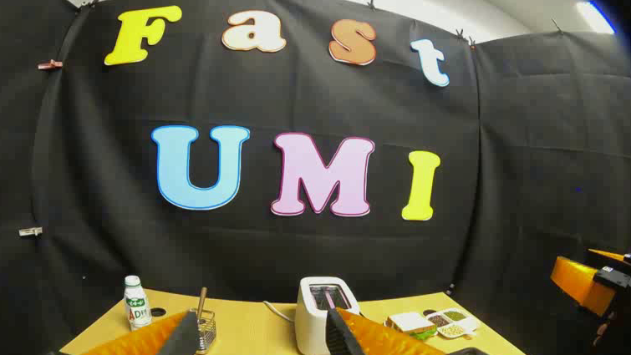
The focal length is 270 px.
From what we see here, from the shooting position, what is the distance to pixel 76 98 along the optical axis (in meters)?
0.729

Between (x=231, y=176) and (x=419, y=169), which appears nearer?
(x=231, y=176)

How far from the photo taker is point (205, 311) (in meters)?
0.555

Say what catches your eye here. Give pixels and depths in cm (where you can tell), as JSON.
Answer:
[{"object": "white toaster", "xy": [323, 311]}, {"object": "small bottle", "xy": [137, 301], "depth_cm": 47.1}, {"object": "wire basket", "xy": [206, 329]}]

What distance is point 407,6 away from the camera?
3.628 feet

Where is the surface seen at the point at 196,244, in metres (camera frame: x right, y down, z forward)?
(-0.410, 0.266, 0.854)

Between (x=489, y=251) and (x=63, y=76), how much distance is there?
2.178 meters

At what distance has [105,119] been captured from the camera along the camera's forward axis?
2.529 ft

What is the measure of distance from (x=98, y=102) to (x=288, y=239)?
0.961 m

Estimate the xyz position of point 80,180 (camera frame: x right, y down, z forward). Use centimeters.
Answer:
(-87.7, -0.1, 73.9)

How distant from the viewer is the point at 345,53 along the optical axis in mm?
999

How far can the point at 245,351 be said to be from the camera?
51.5 centimetres

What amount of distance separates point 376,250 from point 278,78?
2.703 feet

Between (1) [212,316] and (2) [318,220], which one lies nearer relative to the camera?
(1) [212,316]

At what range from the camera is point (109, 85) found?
77.2cm

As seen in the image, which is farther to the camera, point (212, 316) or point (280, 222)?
point (280, 222)

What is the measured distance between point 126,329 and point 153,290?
0.924 ft

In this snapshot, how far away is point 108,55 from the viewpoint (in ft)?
2.508
